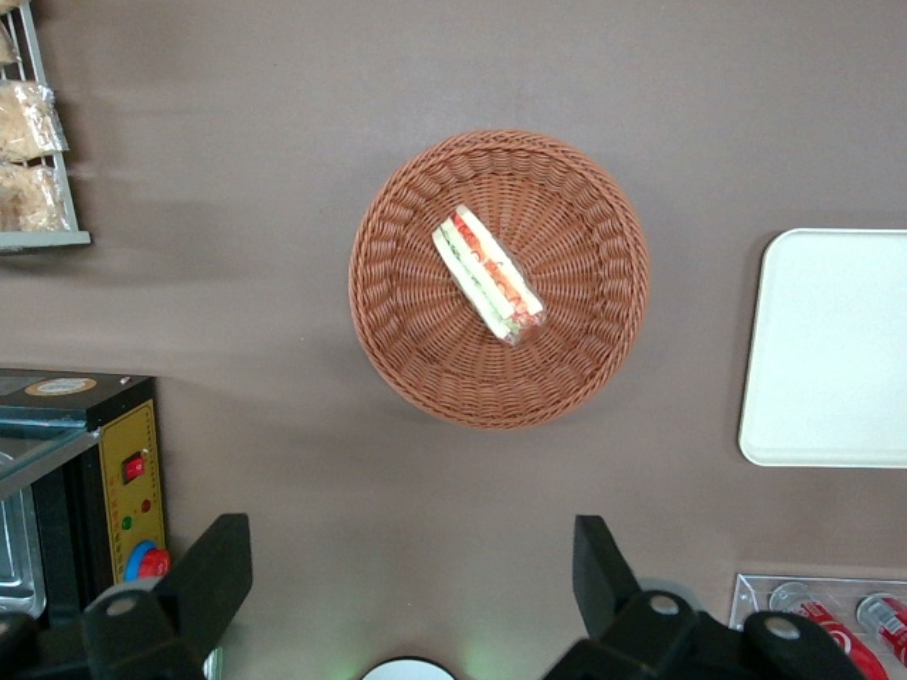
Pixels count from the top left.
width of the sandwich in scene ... 5 centimetres
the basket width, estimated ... 29 centimetres
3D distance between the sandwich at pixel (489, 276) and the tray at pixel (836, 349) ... 41 centimetres
